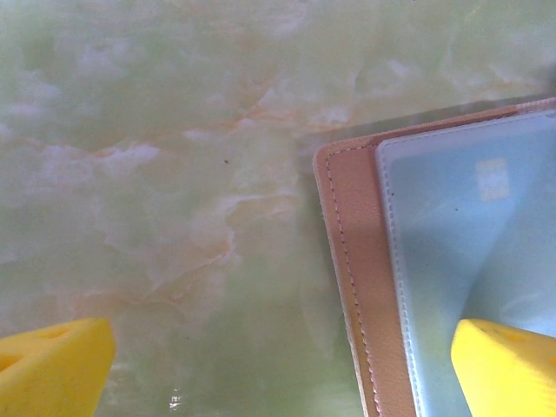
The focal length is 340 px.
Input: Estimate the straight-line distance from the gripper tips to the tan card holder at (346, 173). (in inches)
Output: That's about 1.7 in.
